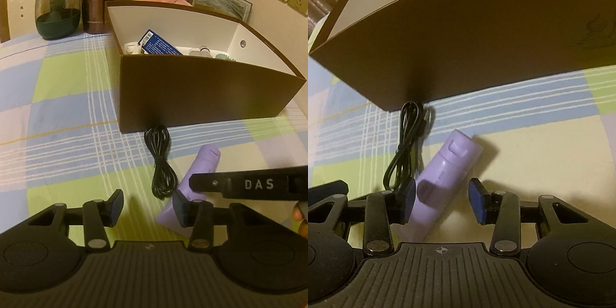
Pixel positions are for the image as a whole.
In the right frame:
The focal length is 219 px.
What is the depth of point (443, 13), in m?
0.124
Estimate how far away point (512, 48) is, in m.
0.151
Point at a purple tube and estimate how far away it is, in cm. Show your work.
Pixel: (442, 186)
Edge pixels: (418, 176), (452, 200)
Apparent size = sqrt((452 - 418)**2 + (200 - 176)**2) = 42 px
Actual size ~ 3.3 cm
Distance from the camera = focal length * actual size / apparent size = 219 * 3.3 / 42 = 17.2 cm
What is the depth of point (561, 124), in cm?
16.0
